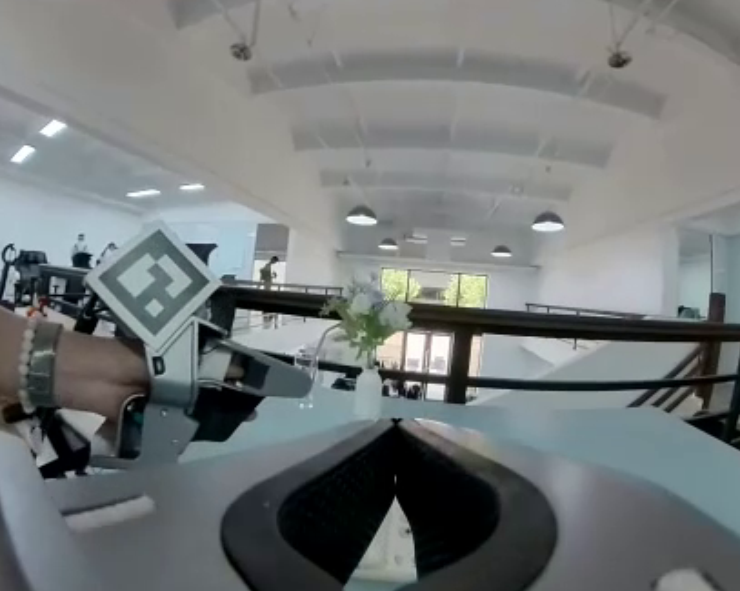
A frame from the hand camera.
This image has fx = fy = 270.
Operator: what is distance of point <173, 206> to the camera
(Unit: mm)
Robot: 5763 mm
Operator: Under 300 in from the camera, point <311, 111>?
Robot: yes
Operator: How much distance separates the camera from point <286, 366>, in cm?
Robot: 21.0 cm
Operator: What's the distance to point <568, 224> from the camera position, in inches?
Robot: 187.9 in
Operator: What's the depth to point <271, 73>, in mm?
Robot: 2883 mm
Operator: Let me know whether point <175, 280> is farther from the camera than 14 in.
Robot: no
